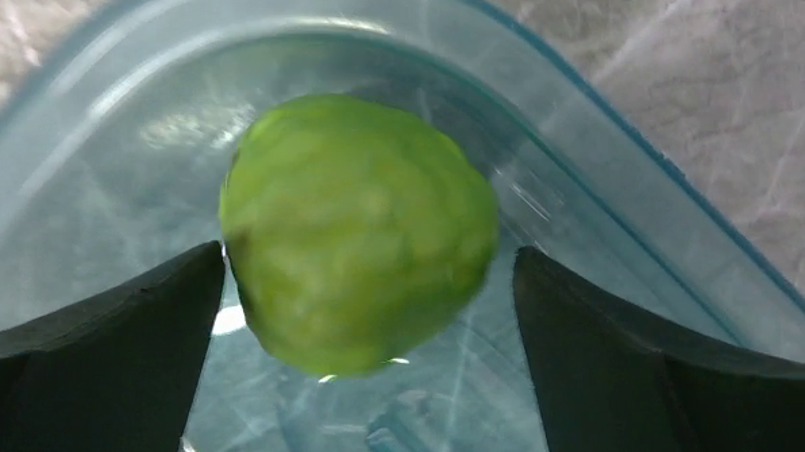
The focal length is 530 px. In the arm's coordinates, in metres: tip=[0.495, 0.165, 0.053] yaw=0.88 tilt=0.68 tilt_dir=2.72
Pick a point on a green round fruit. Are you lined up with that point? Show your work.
Green round fruit: pixel (359, 226)
Going straight down, the gripper lands at: (364, 258)
Gap right in the picture ≈ 0.005 m
Gap up in the picture ≈ 0.017 m
Picture right, in the arm's axes = (cos(yaw), sin(yaw)) = (cos(0.88), sin(0.88)) = (0.637, 0.771)
Picture up, in the arm's axes = (-sin(yaw), cos(yaw)) = (-0.771, 0.637)
Move = gap right × picture right + gap up × picture up = 0.005 × (0.637, 0.771) + 0.017 × (-0.771, 0.637) = (-0.010, 0.015) m
New position = tip + move = (0.495, 0.165) + (-0.010, 0.015) = (0.485, 0.180) m
Length of the move = √((-0.010)² + 0.015²) = 0.018 m
Lined up (within 0.02 m)? 0.018 < 0.02, so yes
